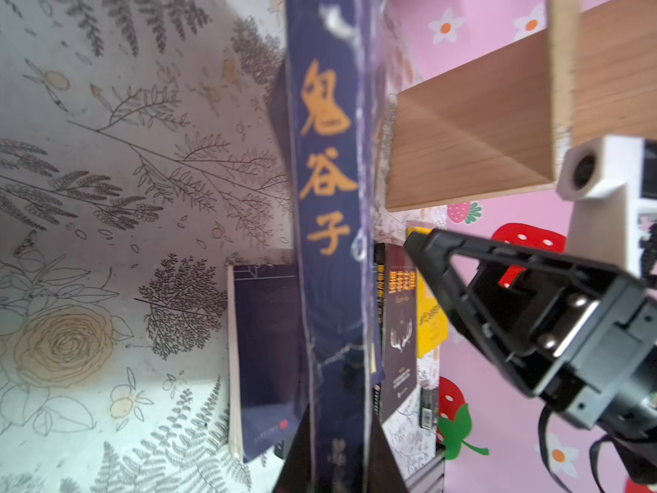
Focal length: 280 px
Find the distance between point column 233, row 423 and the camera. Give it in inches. roughly 7.6 inches
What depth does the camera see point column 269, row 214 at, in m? roughly 0.245 meters
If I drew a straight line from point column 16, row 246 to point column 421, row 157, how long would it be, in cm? roughly 40.4 centimeters
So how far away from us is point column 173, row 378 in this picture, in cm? roughly 18.0 centimeters
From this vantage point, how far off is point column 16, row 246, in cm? roughly 13.6 centimeters
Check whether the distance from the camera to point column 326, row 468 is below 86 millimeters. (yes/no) yes
